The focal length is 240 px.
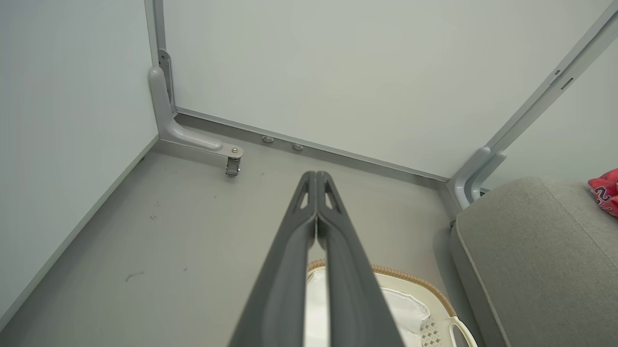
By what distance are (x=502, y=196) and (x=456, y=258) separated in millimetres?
203

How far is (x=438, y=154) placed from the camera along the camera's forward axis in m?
0.791

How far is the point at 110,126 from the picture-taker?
432 millimetres

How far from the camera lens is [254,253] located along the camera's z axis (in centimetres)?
56.0

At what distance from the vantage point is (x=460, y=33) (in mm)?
547

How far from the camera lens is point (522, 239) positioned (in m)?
0.461

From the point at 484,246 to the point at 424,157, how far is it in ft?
1.172

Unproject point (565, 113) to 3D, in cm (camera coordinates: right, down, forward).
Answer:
(76.7, -20.9, 66.0)

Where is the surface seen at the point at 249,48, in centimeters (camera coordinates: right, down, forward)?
(-15.8, -34.7, 59.5)

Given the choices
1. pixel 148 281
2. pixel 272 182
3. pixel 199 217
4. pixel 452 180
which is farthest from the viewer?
pixel 452 180

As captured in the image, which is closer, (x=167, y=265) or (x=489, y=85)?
(x=167, y=265)

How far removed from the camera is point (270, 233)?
61.0 centimetres

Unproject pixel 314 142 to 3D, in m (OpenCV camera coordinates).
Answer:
(0.012, -0.135, 0.784)

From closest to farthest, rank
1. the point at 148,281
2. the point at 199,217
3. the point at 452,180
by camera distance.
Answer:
1. the point at 148,281
2. the point at 199,217
3. the point at 452,180

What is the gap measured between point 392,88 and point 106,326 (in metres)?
0.828

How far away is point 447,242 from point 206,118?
87.4cm

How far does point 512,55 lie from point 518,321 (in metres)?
0.623

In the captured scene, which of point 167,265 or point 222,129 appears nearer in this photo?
point 167,265

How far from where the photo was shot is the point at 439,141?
2.481 ft

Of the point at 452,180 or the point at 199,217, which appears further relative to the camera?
the point at 452,180

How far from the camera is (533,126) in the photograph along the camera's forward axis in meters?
0.698

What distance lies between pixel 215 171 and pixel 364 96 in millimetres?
489

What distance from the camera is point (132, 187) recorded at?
58.9 centimetres
